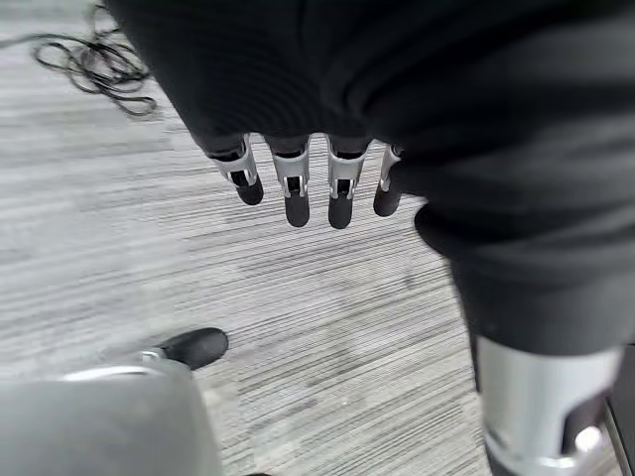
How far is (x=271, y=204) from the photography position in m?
0.649

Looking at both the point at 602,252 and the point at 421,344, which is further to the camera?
the point at 421,344

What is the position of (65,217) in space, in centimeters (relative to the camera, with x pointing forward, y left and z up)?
(53.3, 44.8, 7.1)

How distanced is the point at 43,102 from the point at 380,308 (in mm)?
760

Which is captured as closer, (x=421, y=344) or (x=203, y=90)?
(x=203, y=90)

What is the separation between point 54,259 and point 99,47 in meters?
0.419

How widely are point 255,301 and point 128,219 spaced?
274 millimetres

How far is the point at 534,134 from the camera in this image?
47 millimetres

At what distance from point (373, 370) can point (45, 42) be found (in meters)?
0.906

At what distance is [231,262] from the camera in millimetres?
604

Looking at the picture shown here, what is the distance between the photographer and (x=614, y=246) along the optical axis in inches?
1.94

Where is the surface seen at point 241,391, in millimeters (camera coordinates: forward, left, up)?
(568, 153, -244)

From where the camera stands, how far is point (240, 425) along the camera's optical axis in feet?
1.831

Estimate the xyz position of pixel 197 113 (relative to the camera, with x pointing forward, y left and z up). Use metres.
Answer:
(0.083, 0.034, 0.039)

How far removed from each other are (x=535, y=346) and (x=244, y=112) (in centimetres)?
8.7

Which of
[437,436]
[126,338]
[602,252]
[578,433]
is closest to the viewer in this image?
[602,252]

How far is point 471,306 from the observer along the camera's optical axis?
0.073 m

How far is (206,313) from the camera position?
0.575 m

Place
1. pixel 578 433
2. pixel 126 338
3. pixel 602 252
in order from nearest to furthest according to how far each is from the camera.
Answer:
pixel 602 252 → pixel 578 433 → pixel 126 338

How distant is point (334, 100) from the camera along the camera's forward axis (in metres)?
0.069

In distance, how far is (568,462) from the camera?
0.076 meters
